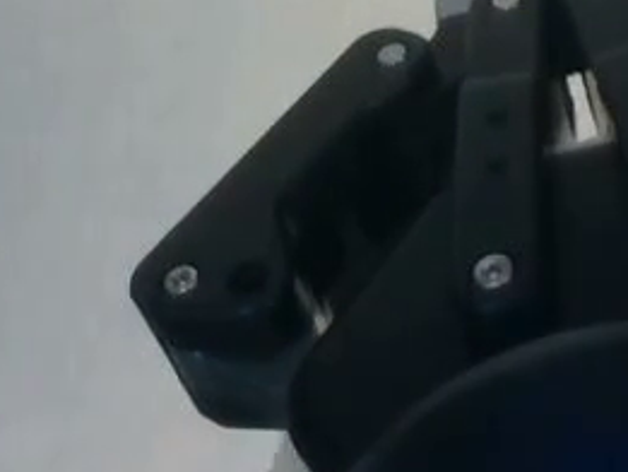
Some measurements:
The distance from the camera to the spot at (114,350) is 61 centimeters.
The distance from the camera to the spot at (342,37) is 53 centimeters.
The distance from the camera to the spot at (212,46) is 52 centimeters.
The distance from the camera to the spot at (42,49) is 52 centimeters.
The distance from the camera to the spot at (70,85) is 53 centimeters.
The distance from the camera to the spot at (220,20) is 52 centimeters.
